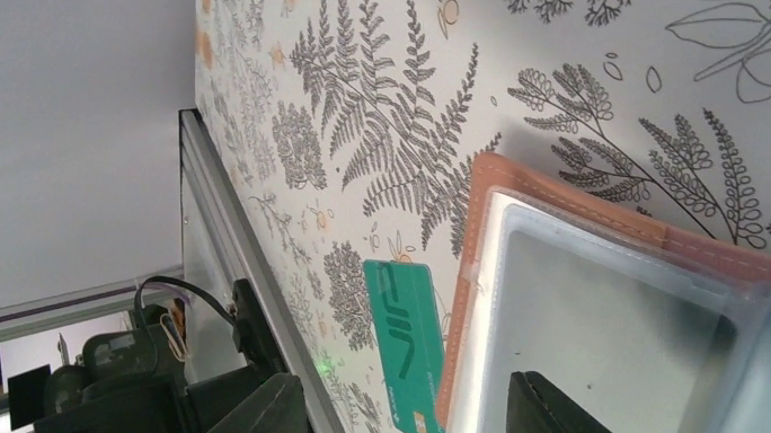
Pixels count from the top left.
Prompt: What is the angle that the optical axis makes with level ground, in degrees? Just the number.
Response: 31

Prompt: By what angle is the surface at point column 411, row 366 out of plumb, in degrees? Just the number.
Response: 90

